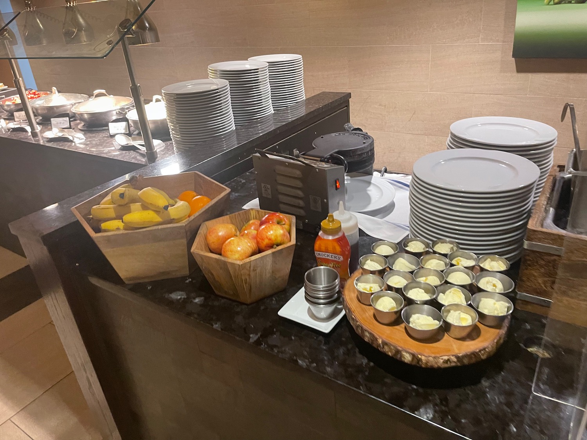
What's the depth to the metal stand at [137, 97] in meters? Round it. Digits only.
1.8
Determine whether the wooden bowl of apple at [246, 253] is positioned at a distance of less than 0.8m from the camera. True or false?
False.
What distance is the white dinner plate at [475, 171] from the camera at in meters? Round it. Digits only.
1.4
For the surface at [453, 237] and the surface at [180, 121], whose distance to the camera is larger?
surface at [180, 121]
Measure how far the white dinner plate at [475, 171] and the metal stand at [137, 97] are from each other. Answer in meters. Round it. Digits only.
1.0
